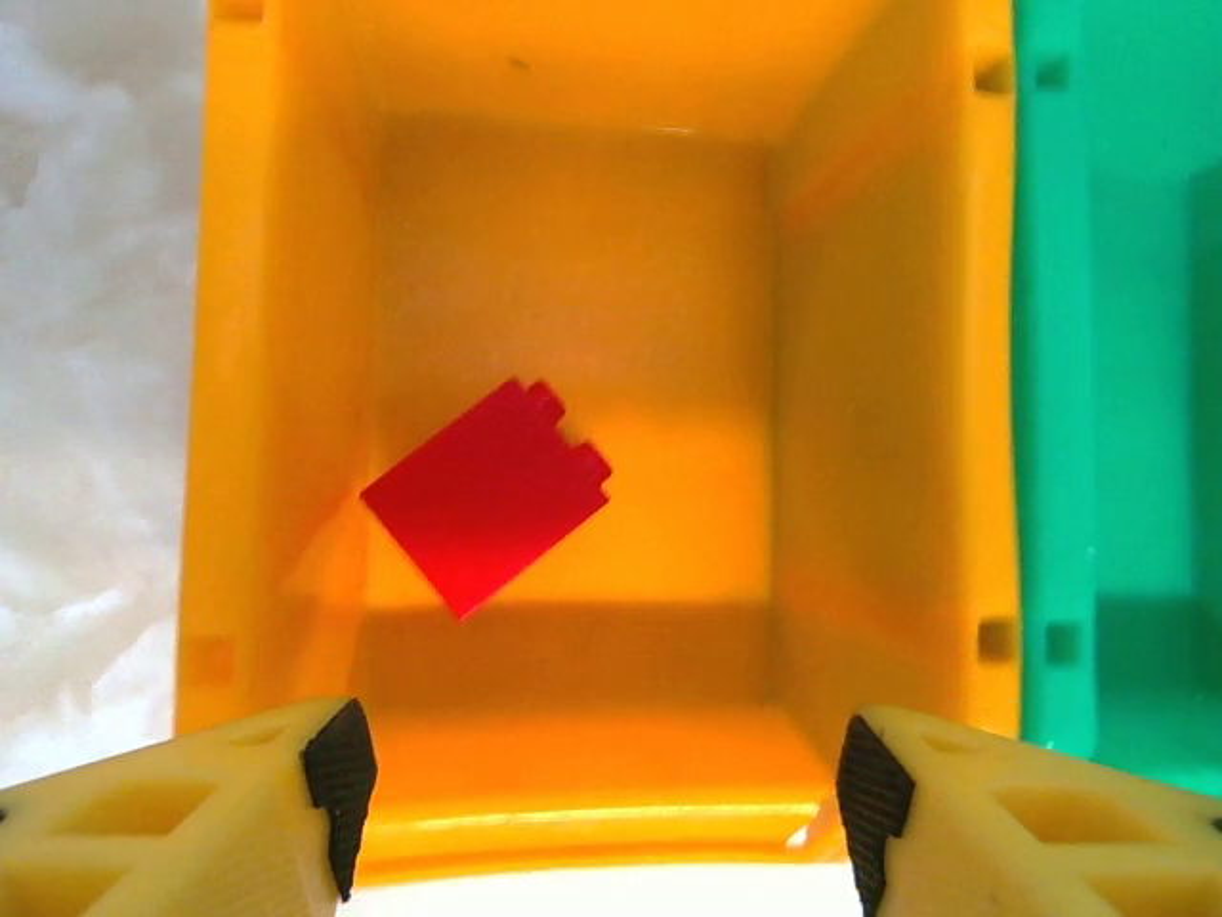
If I'm looking through this camera, how far away is the orange bin at (718, 218)?
0.187 m or so.
In the real world, how wide is the red lego at (478, 505)?
That'd be about 0.037 m.
